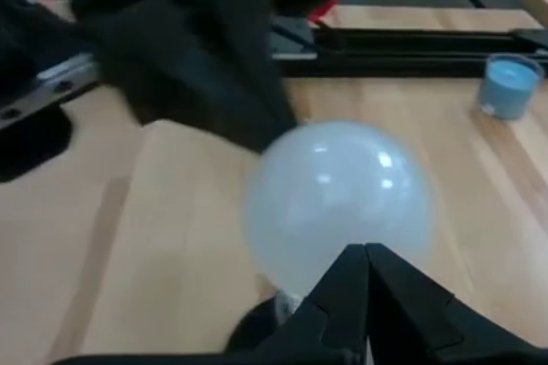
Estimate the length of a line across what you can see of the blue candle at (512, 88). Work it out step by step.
Physical span ≈ 4.4 cm
Edge pixels: (485, 77), (531, 96)
Apparent span = sqrt((531 - 485)^2 + (96 - 77)^2) = 50 px
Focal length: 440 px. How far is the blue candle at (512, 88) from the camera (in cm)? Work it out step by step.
Depth = focal length * physical span / apparent span = 440 * 4.4 / 50 = 38.7 cm
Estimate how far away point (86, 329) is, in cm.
23.5
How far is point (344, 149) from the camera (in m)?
0.130
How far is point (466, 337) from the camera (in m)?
0.063
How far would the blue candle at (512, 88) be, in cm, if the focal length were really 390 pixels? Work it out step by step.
Depth = focal length * physical span / apparent span = 390 * 4.4 / 50 = 34.3 cm
